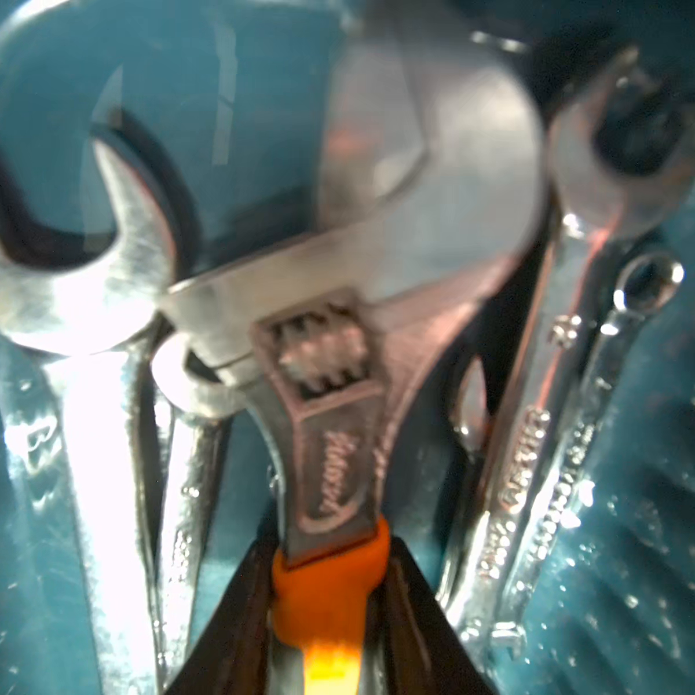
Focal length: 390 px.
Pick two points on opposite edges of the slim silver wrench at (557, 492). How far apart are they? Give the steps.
Physical size ≈ 9.9 cm
Endpoints: (492, 642), (663, 249)
Size in the image = sqrt((663 - 492)^2 + (642 - 249)^2) = 429 px
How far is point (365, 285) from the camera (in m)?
0.060
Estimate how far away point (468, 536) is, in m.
0.090
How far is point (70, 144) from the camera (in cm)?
6.1
